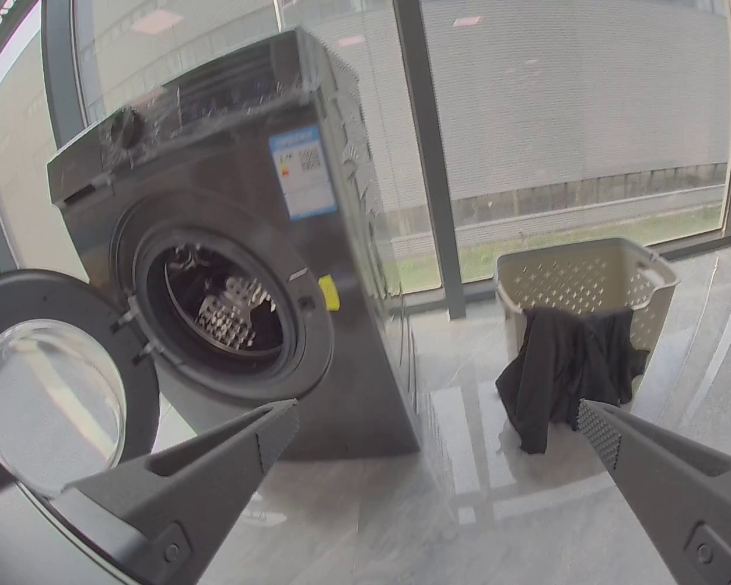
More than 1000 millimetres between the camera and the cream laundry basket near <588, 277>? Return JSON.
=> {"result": false}
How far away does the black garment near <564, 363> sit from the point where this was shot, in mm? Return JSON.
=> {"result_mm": 481}
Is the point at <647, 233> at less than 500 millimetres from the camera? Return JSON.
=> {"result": false}
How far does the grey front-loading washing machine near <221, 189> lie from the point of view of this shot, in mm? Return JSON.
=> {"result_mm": 405}
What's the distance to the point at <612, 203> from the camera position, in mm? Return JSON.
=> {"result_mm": 920}
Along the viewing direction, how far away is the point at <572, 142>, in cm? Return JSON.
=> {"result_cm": 81.7}
